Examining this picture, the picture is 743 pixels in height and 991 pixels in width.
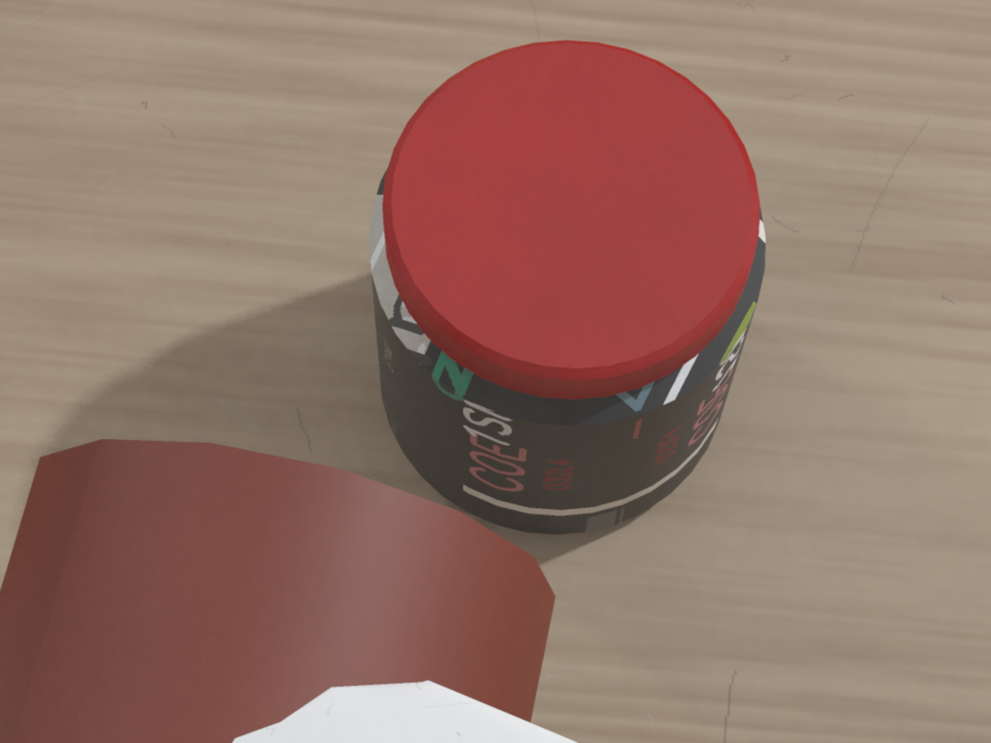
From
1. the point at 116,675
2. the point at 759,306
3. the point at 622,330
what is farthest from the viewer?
the point at 759,306

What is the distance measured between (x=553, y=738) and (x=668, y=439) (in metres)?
0.285

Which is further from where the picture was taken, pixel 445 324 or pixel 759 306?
pixel 759 306

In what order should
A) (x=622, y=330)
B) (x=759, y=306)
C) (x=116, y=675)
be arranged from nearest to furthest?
(x=116, y=675)
(x=622, y=330)
(x=759, y=306)

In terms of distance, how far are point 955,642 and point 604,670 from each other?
88 mm

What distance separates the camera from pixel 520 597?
0.260m

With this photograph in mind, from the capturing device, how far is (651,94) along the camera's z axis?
0.491m

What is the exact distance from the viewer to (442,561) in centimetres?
24.9

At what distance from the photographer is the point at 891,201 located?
598 millimetres

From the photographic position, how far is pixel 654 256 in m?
0.476

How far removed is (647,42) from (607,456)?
158mm

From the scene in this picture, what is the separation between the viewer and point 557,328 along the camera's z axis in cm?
46.9

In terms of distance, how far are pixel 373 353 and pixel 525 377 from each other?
116mm

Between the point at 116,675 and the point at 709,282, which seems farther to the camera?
the point at 709,282

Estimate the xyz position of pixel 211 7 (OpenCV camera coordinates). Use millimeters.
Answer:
(-79, -102, 617)

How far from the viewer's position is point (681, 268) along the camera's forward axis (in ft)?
1.559

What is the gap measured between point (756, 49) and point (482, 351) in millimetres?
186

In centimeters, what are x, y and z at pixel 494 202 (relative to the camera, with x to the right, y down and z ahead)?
(0.0, -3.7, 48.0)

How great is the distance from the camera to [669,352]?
0.469 metres

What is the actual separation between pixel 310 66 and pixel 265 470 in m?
0.377

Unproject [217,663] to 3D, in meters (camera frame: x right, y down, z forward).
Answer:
(-0.030, 0.031, 0.238)

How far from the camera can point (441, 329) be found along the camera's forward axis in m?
0.471
